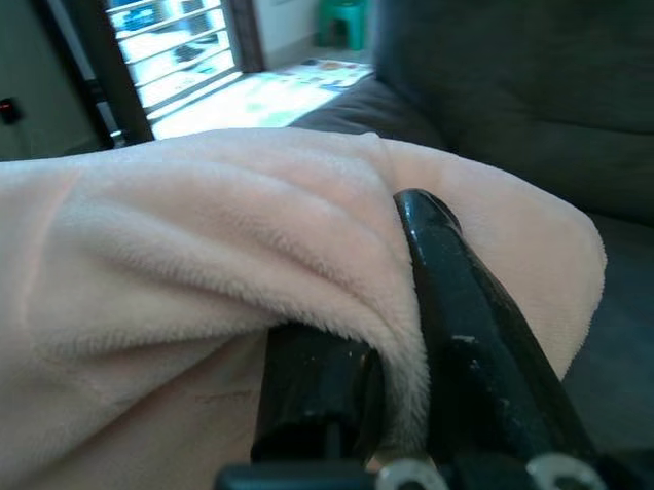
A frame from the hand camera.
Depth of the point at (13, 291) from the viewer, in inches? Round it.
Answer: The camera is 3 in from the point at (13, 291).
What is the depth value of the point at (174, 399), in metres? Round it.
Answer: The depth is 0.08 m.
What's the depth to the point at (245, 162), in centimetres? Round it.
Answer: The point at (245, 162) sits about 7 cm away.
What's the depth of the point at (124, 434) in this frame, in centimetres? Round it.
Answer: Roughly 8 cm from the viewpoint.
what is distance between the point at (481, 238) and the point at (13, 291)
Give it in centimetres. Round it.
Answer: That's roughly 9 cm.
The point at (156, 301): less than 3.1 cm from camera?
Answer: no
